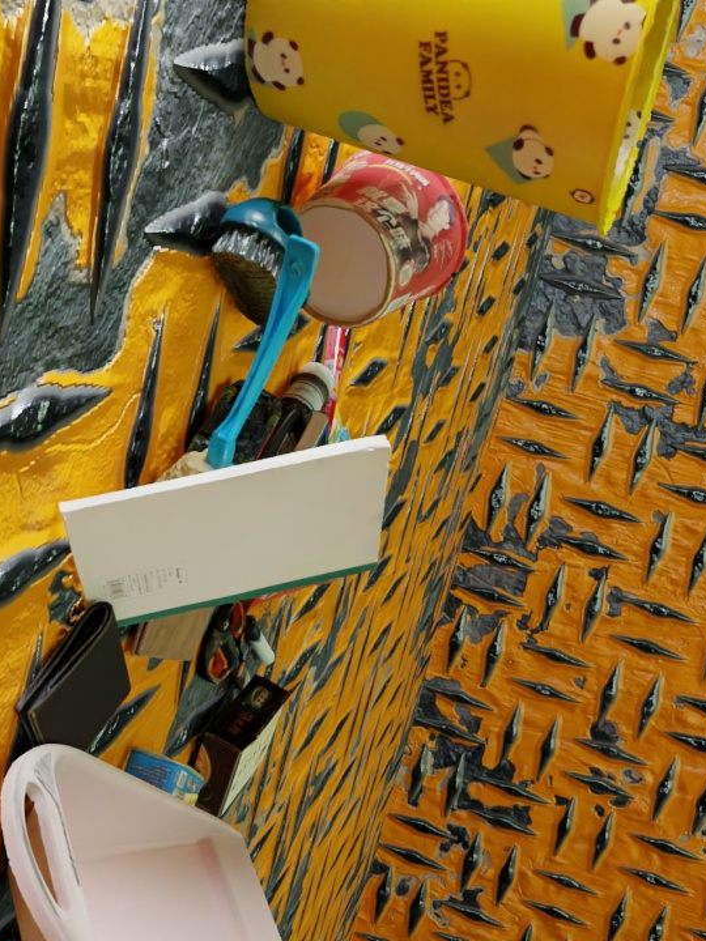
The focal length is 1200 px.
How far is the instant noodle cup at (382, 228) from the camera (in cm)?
98.9
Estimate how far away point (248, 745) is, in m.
1.198
